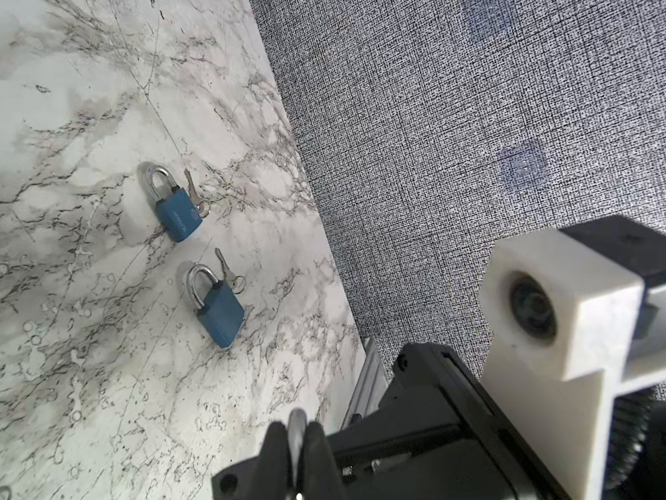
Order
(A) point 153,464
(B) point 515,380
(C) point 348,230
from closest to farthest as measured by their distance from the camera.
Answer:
(B) point 515,380, (A) point 153,464, (C) point 348,230

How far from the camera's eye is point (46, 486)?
173mm

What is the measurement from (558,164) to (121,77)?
0.629 m

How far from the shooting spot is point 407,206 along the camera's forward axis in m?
0.686

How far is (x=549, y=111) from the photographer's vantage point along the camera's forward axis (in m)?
0.601

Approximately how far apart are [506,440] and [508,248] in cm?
7.6

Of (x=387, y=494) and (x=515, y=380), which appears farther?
(x=515, y=380)

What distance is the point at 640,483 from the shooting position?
0.169 meters

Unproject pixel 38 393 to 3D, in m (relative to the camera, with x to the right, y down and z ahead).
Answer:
(-0.159, 0.072, 0.178)

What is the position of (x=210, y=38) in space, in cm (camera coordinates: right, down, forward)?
(-16.2, -25.9, 44.4)

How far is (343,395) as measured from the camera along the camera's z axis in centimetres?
54.9

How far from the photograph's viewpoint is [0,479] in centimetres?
15.6

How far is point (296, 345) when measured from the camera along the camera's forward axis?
458 millimetres

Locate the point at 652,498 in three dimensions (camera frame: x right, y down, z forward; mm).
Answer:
(128, 94, 166)

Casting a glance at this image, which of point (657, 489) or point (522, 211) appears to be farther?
point (522, 211)

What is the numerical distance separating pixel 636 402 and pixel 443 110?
1.900ft

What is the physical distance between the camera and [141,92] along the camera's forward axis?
0.999 feet

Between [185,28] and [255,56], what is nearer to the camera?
[185,28]

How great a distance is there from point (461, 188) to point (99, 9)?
57.2 centimetres

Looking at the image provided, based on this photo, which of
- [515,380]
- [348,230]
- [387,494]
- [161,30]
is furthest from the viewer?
[348,230]

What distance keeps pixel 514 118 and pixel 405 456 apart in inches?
23.74

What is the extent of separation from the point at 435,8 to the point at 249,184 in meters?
0.432

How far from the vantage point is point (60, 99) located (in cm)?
22.8
